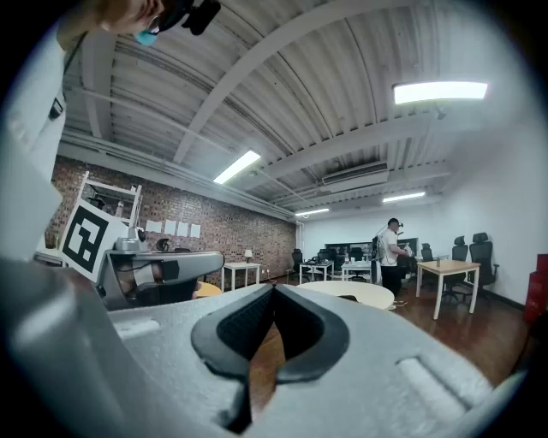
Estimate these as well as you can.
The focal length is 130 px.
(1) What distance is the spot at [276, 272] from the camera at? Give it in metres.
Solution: 4.590 m
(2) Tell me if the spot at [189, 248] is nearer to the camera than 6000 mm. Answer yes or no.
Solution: yes
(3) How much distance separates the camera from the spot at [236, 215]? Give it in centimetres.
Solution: 357.2 cm
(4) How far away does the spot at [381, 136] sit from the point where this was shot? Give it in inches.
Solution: 54.0 in
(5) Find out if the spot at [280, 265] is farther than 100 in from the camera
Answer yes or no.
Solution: yes
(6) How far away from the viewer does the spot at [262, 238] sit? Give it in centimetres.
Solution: 425.7 cm
